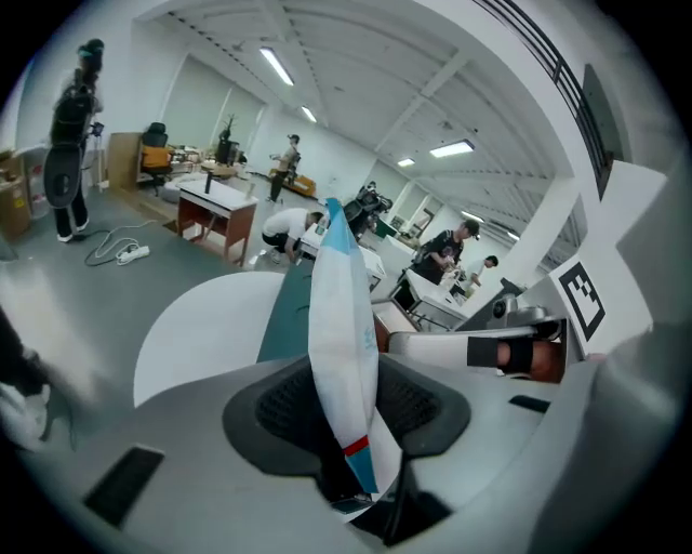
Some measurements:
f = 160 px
**Question:** At which pixel can you see a puffy white-and-blue sachet, and how far away, in cm?
**Answer:** x=341, y=313, 7.7 centimeters

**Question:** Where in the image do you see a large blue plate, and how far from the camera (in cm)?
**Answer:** not in the image

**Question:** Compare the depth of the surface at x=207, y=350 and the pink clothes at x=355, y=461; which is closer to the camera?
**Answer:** no pink clothes visible

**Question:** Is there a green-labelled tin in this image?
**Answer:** no

